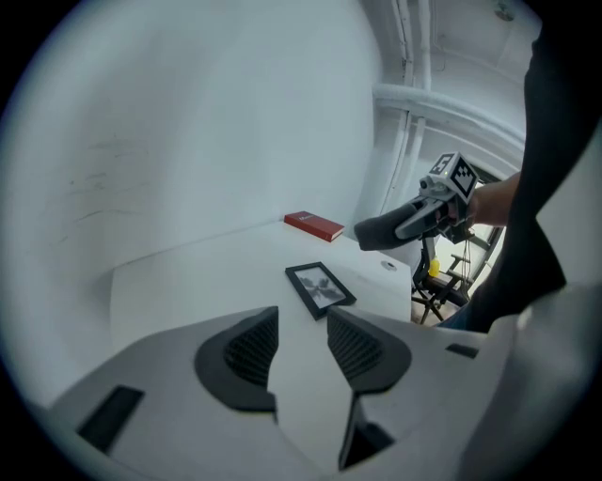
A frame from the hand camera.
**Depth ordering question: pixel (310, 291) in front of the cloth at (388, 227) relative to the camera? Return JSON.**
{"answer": false}

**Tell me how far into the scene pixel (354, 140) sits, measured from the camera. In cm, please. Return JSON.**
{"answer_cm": 98.7}

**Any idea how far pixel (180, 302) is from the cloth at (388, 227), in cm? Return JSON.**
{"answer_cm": 42.3}

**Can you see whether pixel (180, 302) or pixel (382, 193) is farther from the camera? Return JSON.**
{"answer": "pixel (382, 193)"}

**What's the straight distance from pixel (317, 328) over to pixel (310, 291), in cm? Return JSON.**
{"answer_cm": 8.7}

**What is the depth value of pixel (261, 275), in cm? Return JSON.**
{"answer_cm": 33.8}

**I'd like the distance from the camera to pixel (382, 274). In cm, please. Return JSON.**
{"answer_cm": 43.4}

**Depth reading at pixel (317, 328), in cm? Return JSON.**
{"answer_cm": 24.0}

